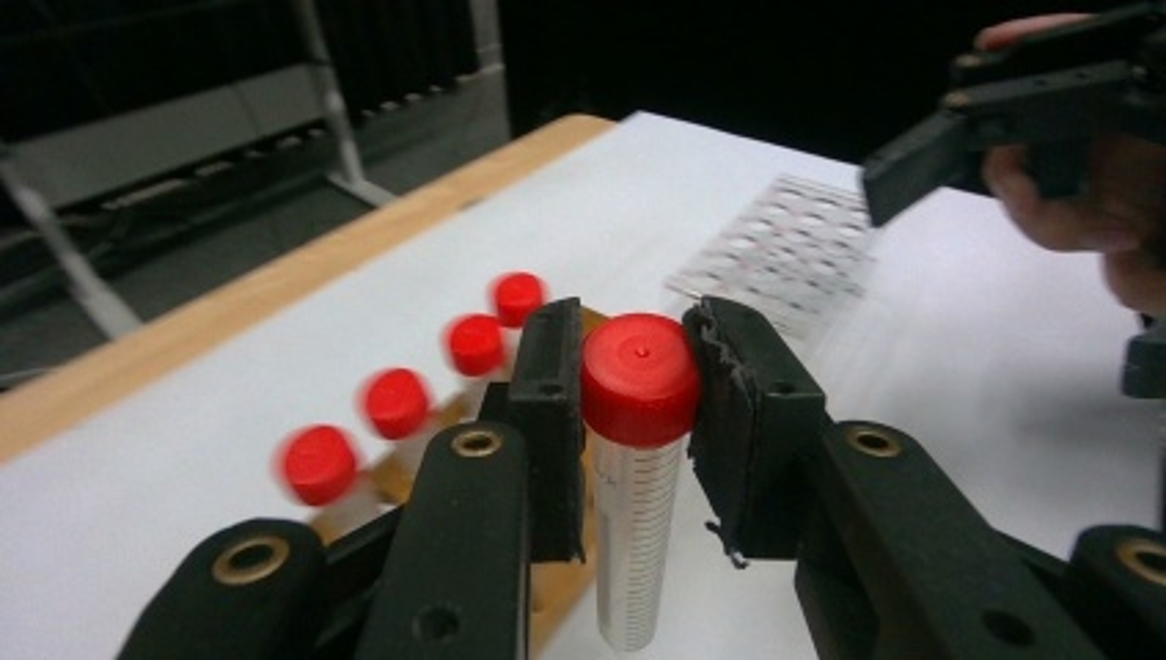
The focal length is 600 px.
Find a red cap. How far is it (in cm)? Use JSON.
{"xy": [642, 378], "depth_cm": 8.9}
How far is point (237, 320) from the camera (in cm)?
45.4
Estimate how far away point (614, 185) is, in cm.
56.1
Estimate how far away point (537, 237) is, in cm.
49.6
